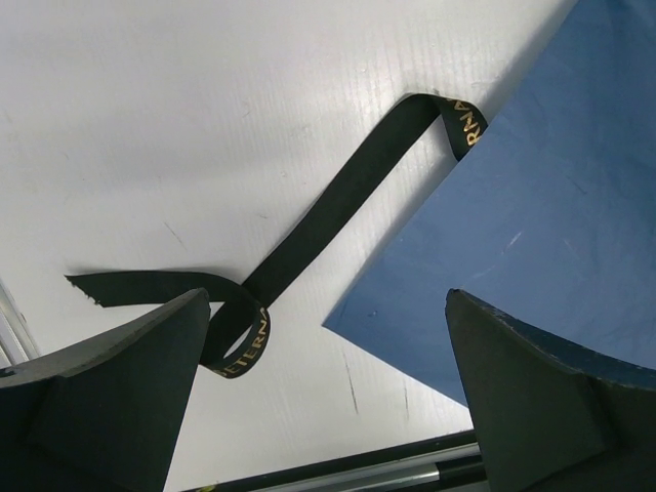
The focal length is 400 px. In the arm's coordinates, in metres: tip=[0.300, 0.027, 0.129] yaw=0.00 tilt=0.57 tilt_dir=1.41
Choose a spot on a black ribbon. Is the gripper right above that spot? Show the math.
Black ribbon: at (242, 315)
Where the gripper would land: (310, 223)
Gap right in the image: about -0.047 m
Gap up in the image: about -0.062 m
Image right, in the arm's axes = (cos(yaw), sin(yaw)) = (cos(0.00), sin(0.00)) = (1.000, 0.000)
Image up, in the arm's axes = (-sin(yaw), cos(yaw)) = (0.000, 1.000)
Move = gap right * image right + gap up * image up = -0.047 * (1.000, 0.000) + (-0.062) * (0.000, 1.000) = (-0.047, -0.062) m
Goal = tip + move = (0.300, 0.027) + (-0.047, -0.062) = (0.253, -0.035) m
Distance to move = sqrt((-0.047)^2 + (-0.062)^2) = 0.078 m
Lined up (within 0.02 m)? 0.078 >= 0.02, so no
